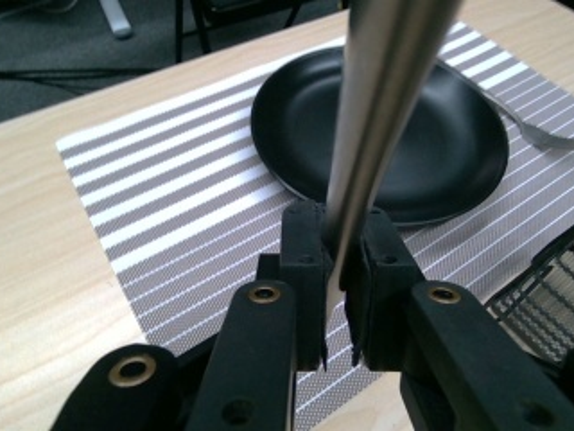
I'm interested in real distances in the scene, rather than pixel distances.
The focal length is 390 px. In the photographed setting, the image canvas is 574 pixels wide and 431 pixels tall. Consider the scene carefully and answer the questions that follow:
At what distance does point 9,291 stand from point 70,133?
5.78 inches

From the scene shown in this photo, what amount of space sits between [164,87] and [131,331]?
23.9 cm

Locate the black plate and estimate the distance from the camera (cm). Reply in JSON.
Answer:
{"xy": [458, 153], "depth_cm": 32.2}

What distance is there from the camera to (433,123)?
0.34 m

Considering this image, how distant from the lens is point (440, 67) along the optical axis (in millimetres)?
358

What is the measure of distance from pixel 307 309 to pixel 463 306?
0.096 feet

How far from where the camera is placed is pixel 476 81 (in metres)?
0.39

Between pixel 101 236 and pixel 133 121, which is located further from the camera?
pixel 133 121

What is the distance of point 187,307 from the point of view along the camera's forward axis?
0.26 metres

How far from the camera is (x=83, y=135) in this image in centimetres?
34.4

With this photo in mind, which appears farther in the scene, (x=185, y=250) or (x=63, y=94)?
(x=63, y=94)

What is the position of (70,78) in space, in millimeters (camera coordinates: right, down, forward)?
(-753, -479, 1374)

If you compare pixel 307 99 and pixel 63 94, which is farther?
pixel 63 94

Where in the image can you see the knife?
[384,88]

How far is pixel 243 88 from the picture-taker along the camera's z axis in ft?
1.25

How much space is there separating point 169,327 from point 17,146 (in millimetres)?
220

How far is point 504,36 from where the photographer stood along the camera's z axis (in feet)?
1.43

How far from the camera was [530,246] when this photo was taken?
0.931ft

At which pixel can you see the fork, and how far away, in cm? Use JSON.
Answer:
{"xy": [539, 130], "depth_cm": 34.7}

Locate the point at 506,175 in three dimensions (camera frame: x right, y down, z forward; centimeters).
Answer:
(18.5, -3.4, 32.1)
